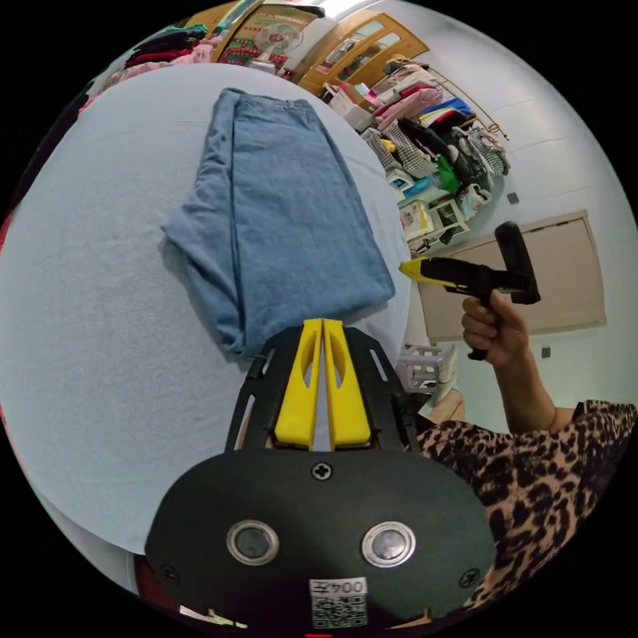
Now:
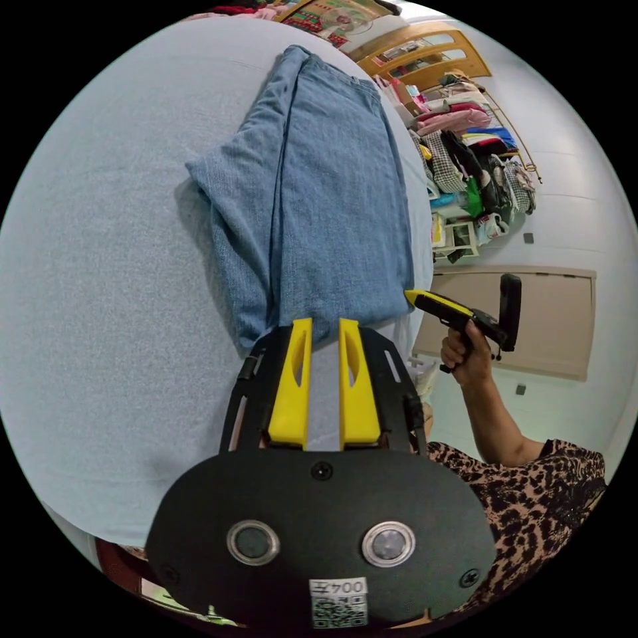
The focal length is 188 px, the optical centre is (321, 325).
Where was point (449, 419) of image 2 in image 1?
[481, 402]
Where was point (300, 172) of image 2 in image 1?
[247, 207]
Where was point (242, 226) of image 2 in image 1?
[207, 262]
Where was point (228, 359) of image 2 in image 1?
[217, 362]
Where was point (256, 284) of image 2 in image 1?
[226, 301]
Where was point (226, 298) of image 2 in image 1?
[207, 316]
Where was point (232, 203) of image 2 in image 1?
[197, 247]
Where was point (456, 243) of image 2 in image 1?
[444, 224]
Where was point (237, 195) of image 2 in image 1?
[200, 240]
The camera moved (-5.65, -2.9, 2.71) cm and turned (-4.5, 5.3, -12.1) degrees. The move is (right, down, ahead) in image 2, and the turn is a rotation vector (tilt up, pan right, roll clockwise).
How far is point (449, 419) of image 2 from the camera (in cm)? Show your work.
Match in image 1: (481, 402)
Lens distortion: too large to triangulate
Depth ~ 157.6 cm
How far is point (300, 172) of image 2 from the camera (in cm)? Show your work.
Match in image 1: (247, 207)
Lens distortion: too large to triangulate
Depth ~ 15.8 cm
